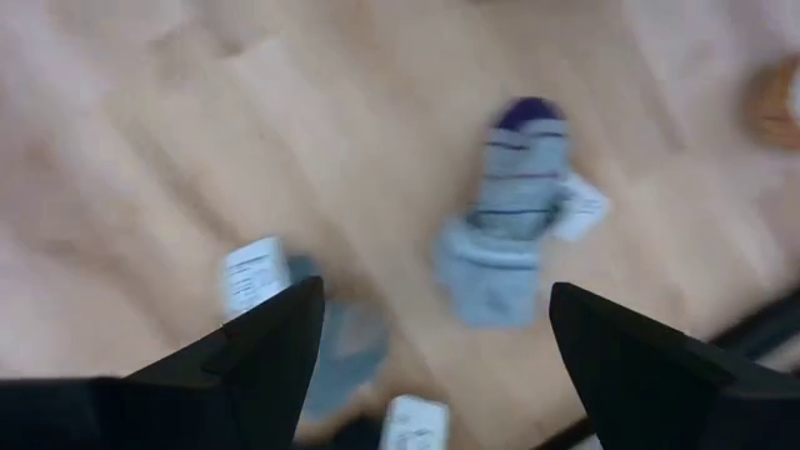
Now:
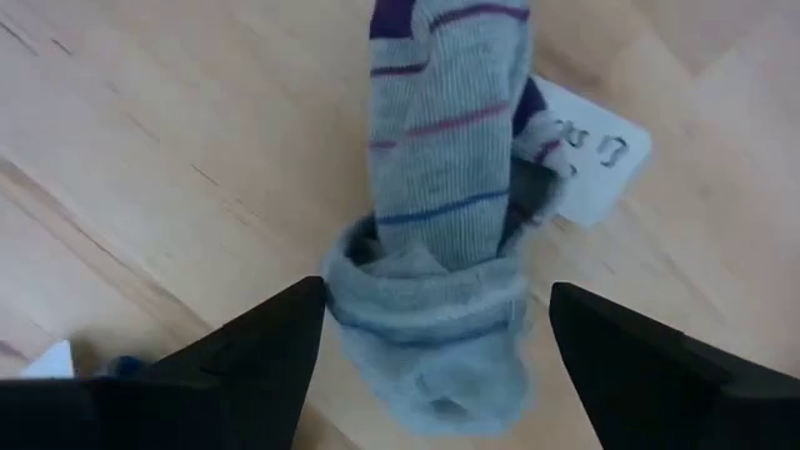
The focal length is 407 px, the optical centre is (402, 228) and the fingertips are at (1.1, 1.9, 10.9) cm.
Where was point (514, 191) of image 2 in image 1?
[549, 212]
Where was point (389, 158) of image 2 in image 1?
[498, 185]
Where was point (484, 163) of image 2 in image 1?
[541, 196]
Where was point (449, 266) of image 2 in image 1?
[513, 237]
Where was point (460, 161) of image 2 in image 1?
[530, 192]
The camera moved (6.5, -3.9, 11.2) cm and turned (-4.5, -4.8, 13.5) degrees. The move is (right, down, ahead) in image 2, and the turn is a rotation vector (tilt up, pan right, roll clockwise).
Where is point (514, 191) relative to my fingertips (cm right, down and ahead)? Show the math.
Same point in image 1: (549, 212)
Lens distortion: small
With the camera's turn undone = (549, 212) rotated by (4.5, 4.8, -13.5) degrees = (578, 139)
Disparity in x = 578 - 514 = 64 px
Pixels from centre = 578 - 402 = 176 px
Depth = (focal length * move right - pixels from centre * move ahead) / disparity = (407 * 6.5 - 176 * 11.2) / 64 = (2645.5 - 1971.2) / 64 = 674.3 / 64 = 10.5 cm
Right of the camera = (x - centre x) * depth / focal length = (514 - 402) * 10.5 / 407 = 2.9 cm
Down from the camera = (y - centre y) * depth / focal length = (191 - 228) * 10.5 / 407 = -1.0 cm
Offset = (right, down, depth) - fingertips = (2.9, -1.0, 10.5) - (1.1, 1.9, 10.9) = (1.8, -2.9, -0.4) cm
Between the fingers? no
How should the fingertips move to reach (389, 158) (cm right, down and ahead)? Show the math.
Same point in image 1: (498, 185)
Lens distortion: small
With the camera's turn undone = (498, 185) rotated by (4.5, 4.8, -13.5) degrees = (519, 125)
Disparity in x = 519 - 389 = 130 px
Pixels from centre = 519 - 402 = 117 px
Depth = (focal length * move right - pixels from centre * move ahead) / disparity = (407 * 6.5 - 117 * 11.2) / 130 = (2645.5 - 1310.4) / 130 = 1335.1 / 130 = 10.3 cm
Right of the camera = (x - centre x) * depth / focal length = (389 - 402) * 10.3 / 407 = -0.3 cm
Down from the camera = (y - centre y) * depth / focal length = (158 - 228) * 10.3 / 407 = -1.8 cm
Offset = (right, down, depth) - fingertips = (-0.3, -1.8, 10.3) - (1.1, 1.9, 10.9) = (-1.4, -3.7, -0.6) cm
Between the fingers? no
